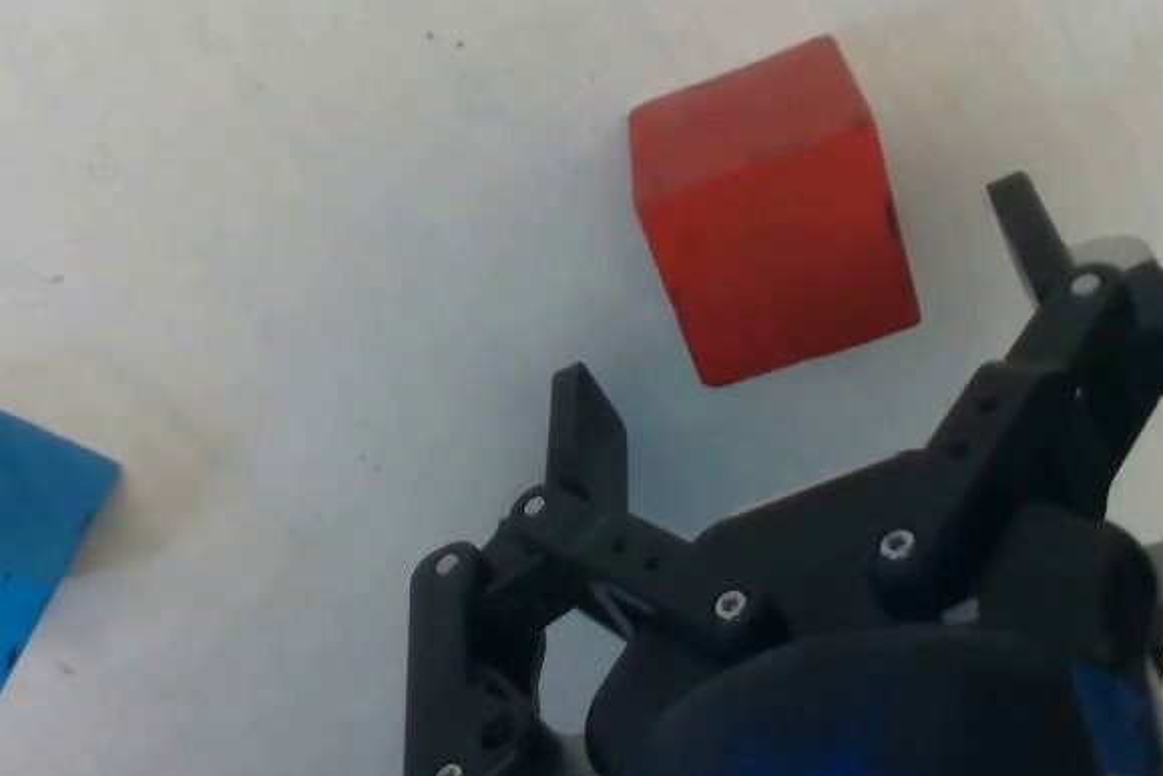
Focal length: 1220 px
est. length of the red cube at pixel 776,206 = 6.6 cm
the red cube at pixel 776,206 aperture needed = 4.7 cm
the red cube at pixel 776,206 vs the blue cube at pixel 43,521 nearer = The red cube
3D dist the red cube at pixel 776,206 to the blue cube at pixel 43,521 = 19.8 cm
